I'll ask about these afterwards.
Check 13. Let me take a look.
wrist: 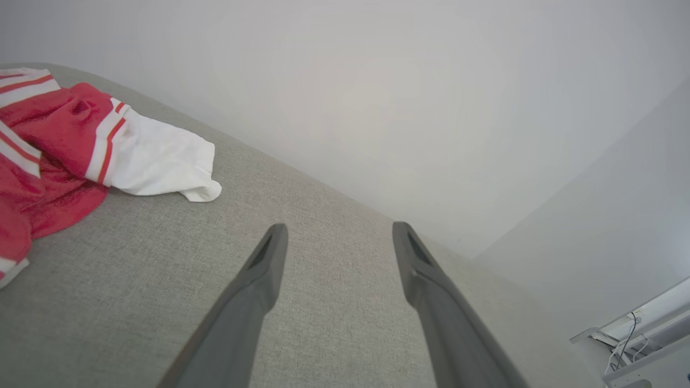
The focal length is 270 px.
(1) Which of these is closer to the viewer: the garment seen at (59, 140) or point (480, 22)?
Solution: the garment seen at (59, 140)
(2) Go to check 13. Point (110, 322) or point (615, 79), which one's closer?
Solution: point (110, 322)
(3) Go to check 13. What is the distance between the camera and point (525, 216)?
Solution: 73.8 cm
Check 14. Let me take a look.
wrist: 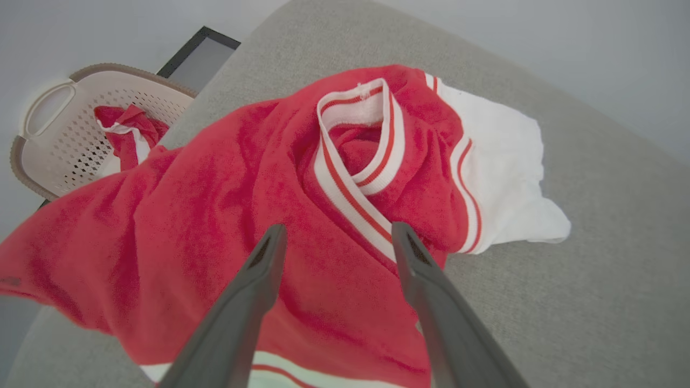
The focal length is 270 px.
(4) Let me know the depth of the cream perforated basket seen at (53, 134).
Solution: 42.0 cm
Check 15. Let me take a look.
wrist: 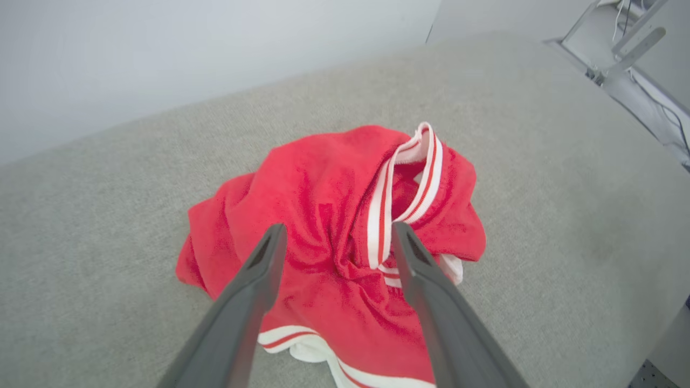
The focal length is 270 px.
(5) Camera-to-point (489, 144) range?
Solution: 32.4 cm
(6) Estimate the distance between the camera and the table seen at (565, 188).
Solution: 31.1 cm
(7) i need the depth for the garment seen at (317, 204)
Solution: 17.3 cm
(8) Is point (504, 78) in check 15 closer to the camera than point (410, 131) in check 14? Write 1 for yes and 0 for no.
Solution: 0
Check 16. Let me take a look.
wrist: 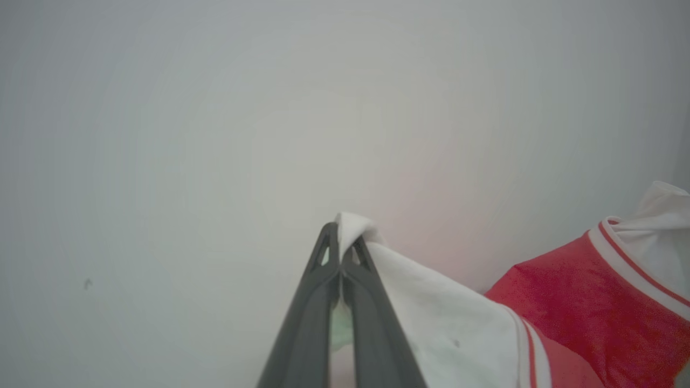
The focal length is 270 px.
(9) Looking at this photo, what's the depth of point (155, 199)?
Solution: 24.3 cm
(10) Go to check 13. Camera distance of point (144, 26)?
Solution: 44.7 cm
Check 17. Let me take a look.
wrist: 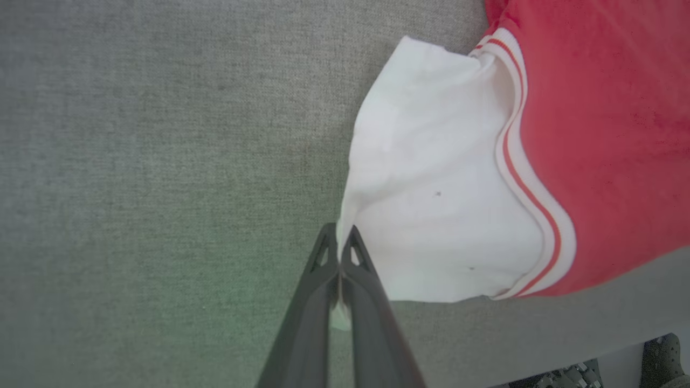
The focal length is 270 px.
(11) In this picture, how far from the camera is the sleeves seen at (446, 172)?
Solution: 13.4 cm
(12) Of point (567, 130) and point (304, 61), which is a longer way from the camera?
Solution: point (567, 130)
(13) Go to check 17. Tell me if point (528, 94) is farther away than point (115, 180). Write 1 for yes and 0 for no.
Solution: 1
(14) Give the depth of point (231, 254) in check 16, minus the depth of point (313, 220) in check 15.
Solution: 8.0 cm
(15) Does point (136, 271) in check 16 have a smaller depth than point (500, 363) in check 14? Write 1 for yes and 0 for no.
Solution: 0
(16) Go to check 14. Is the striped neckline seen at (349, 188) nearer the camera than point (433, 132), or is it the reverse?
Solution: the striped neckline seen at (349, 188)
